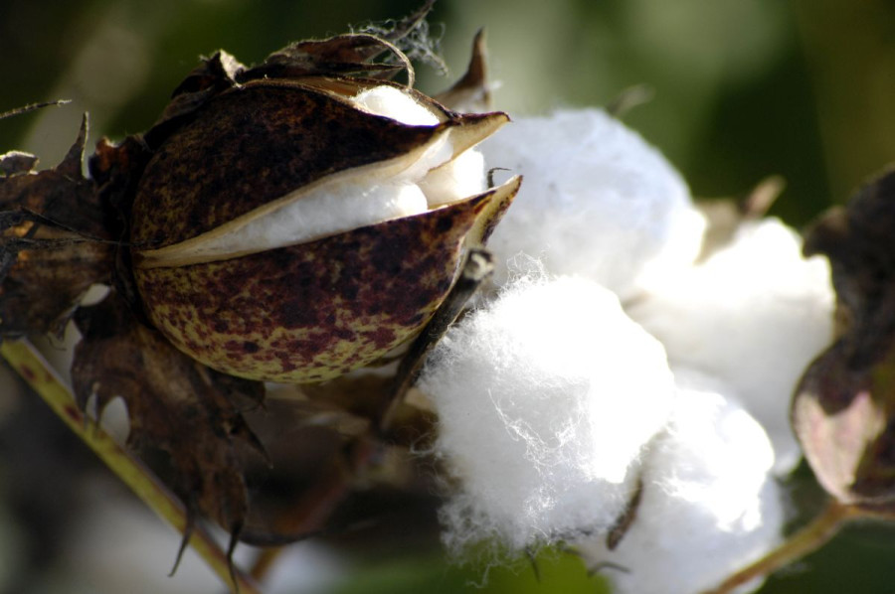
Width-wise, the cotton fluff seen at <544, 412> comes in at 1.0 inches.
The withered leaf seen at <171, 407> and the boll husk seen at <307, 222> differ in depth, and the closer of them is the boll husk.
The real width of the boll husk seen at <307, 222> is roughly 1.3 inches.
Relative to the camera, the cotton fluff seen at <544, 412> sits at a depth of 5.6 inches.
